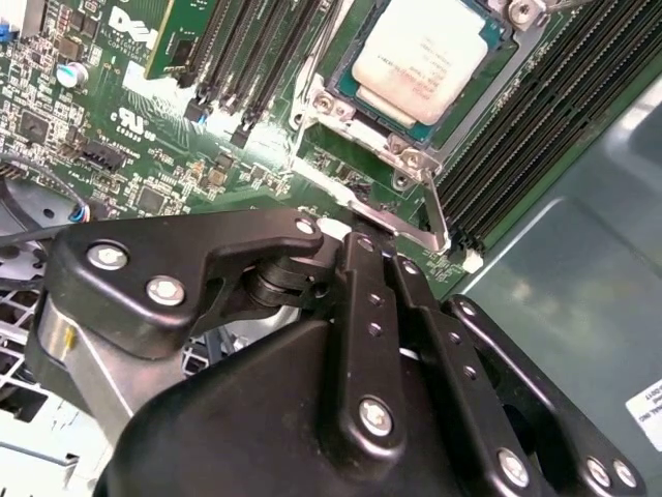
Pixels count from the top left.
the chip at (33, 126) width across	1.2 cm.
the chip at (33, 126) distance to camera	18.5 cm.
